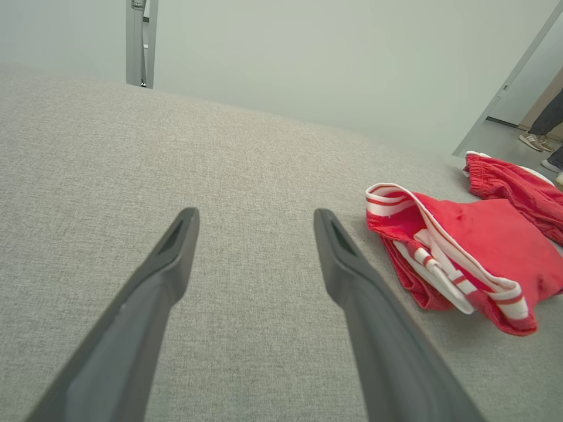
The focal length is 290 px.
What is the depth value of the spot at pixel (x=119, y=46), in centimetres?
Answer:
57.9 cm.
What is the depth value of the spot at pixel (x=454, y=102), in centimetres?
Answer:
79.5 cm.
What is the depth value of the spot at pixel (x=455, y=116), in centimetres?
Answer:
82.6 cm.
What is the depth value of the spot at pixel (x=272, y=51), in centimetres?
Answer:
66.1 cm.
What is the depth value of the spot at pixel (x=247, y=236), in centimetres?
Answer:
22.9 cm.
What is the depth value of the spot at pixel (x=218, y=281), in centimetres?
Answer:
19.6 cm.
